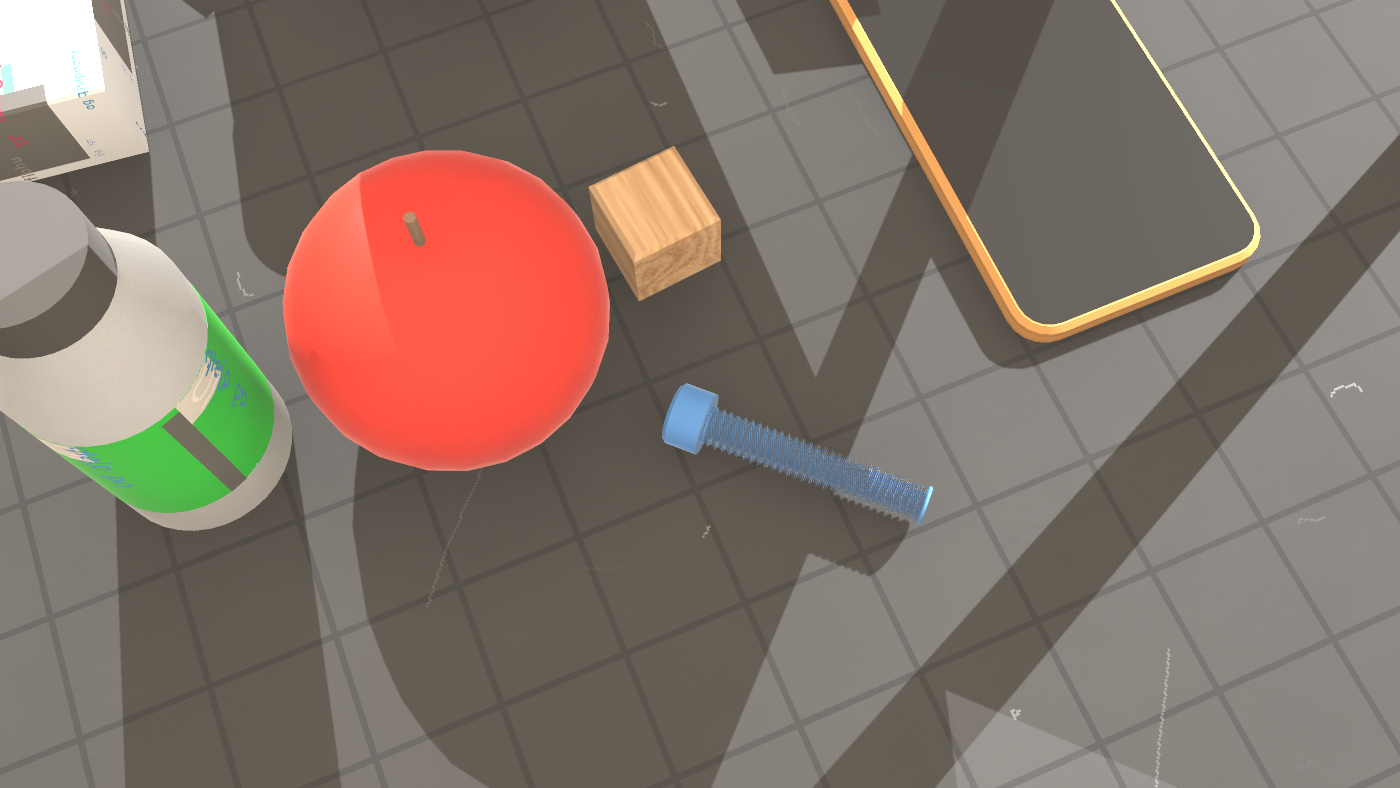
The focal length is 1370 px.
How far back from the lens is the bolt at pixel <771, 448>? [cm] Answer: 32.7cm
Which is at a greater distance from the camera, the bottle at pixel <130, 368> or the cube at pixel <656, 223>? Answer: the cube
how far is it the bolt at pixel <771, 448> to the bottle at pixel <130, 368>
[cm] Answer: 14.3cm
Point <166, 484> closer than 13cm to the lens? Answer yes or no. Answer: no
What's the 3D distance point <166, 484> to the cube at pixel <656, 223>? [cm] Answer: 12.8cm
What distance separates point <161, 463> from the camera? [cm] Answer: 29.1cm
Camera-to-point <596, 357> range? [cm] Answer: 30.8cm
